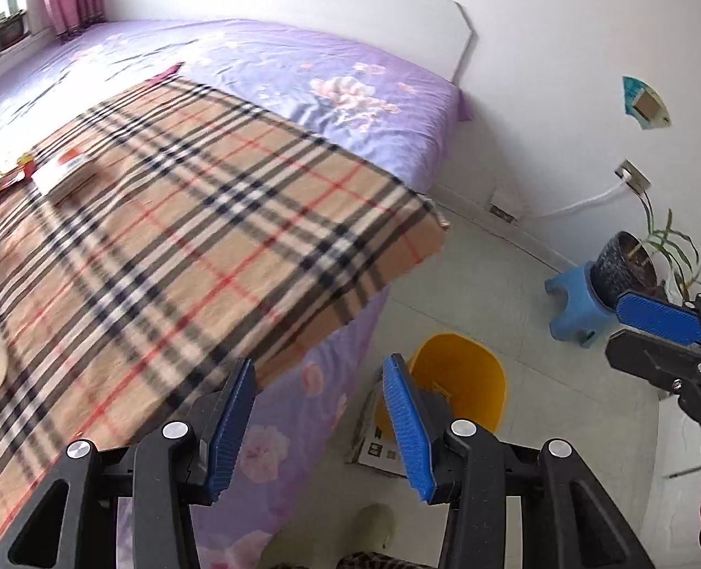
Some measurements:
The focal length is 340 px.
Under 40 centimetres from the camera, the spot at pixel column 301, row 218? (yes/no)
yes

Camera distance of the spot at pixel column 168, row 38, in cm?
Roughly 90.1 centimetres from the viewpoint.

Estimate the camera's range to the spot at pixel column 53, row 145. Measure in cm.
Close to 23.8 centimetres.

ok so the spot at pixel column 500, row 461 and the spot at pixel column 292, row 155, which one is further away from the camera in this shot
The spot at pixel column 292, row 155 is more distant.

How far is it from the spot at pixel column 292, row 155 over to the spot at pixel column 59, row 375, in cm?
Around 21.9 centimetres, point to point.

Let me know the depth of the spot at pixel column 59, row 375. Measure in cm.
Estimated at 12.8 centimetres.

